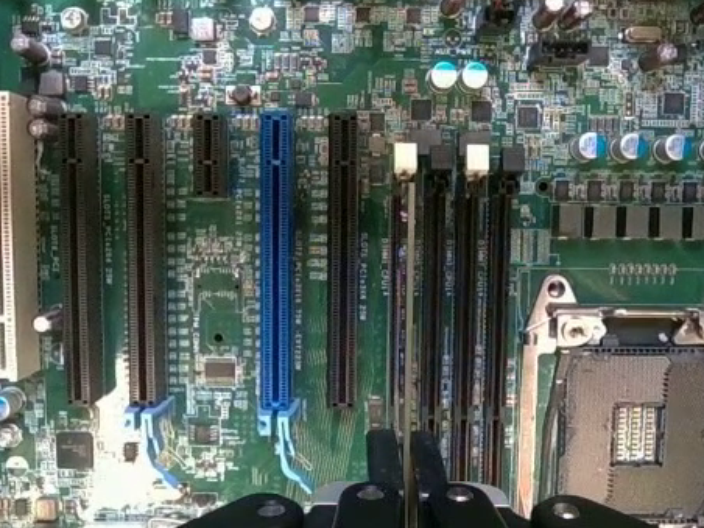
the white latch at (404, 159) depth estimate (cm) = 17
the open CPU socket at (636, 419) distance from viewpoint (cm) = 20
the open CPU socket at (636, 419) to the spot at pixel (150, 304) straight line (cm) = 16
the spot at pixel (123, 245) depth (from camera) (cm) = 19
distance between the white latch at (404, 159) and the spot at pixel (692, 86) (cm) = 10
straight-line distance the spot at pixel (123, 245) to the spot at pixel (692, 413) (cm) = 19
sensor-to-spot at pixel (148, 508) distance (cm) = 20
